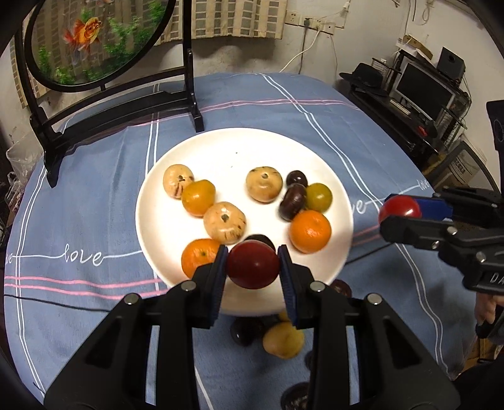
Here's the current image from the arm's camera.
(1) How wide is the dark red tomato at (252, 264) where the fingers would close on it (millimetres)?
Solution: It's about 31 mm across.
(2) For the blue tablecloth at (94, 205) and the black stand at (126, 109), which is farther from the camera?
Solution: It would be the black stand.
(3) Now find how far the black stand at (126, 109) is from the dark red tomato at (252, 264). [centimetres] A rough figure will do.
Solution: The distance is about 38 cm.
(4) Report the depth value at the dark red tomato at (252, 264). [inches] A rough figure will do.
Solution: 4 in, roughly.
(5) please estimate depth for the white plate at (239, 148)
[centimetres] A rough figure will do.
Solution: Depth: 29 cm.
